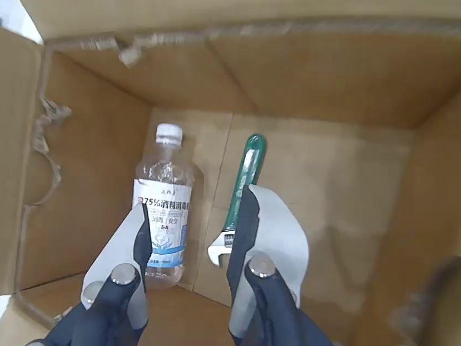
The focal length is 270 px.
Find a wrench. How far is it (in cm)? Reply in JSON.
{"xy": [245, 165], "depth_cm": 28.6}
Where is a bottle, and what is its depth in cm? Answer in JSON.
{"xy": [163, 193], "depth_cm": 27.3}
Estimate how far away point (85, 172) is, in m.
0.28
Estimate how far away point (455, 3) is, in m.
0.09
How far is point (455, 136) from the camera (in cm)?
13.8
